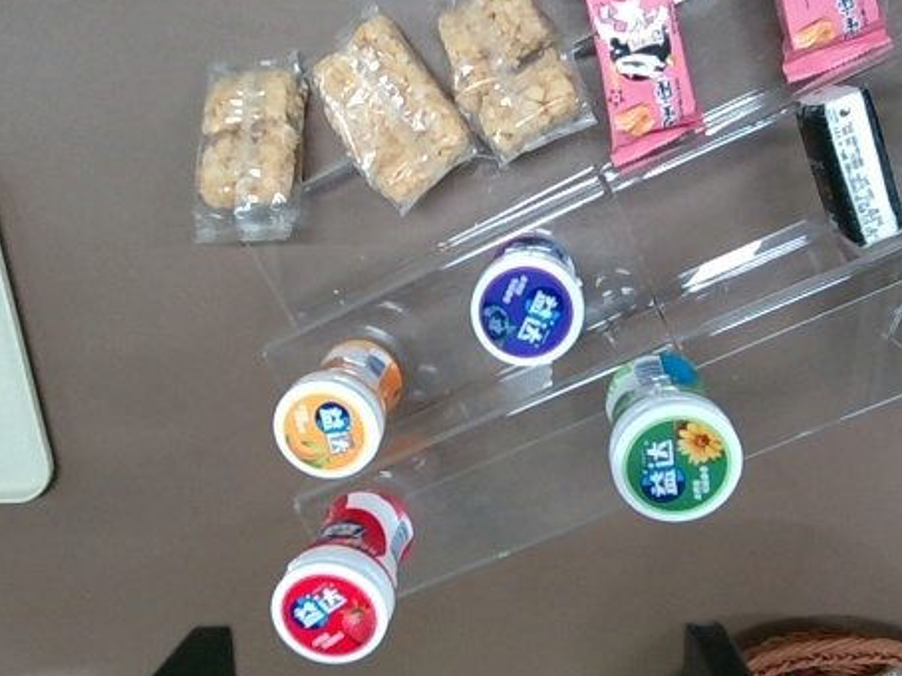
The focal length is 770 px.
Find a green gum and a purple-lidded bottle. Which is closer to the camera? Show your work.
Green gum: pixel (676, 454), depth ≈ 32.1 cm
Purple-lidded bottle: pixel (527, 307), depth ≈ 36.9 cm
Depths: 32.1 < 36.9
Closer: green gum
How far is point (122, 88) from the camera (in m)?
0.52
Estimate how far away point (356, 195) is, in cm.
52.8
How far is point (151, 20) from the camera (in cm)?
50.3
